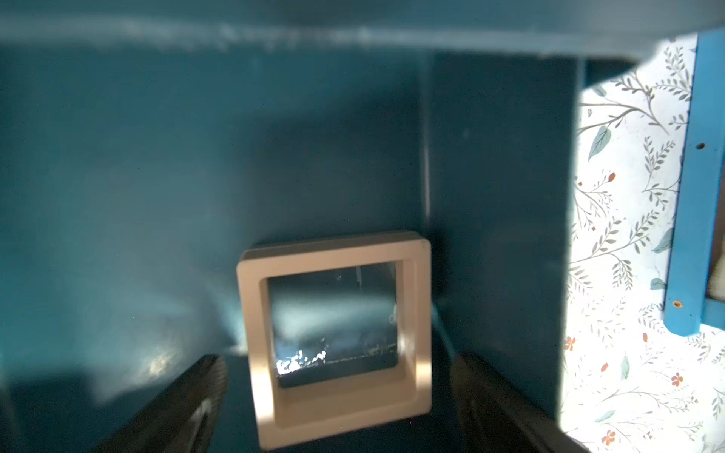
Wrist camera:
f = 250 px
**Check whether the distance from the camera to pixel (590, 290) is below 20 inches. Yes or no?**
yes

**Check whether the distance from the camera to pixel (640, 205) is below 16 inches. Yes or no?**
yes

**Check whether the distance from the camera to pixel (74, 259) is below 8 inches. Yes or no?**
yes

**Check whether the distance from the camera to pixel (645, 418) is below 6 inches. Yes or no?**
no

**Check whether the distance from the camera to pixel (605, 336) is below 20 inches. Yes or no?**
yes

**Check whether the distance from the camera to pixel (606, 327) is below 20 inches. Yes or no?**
yes

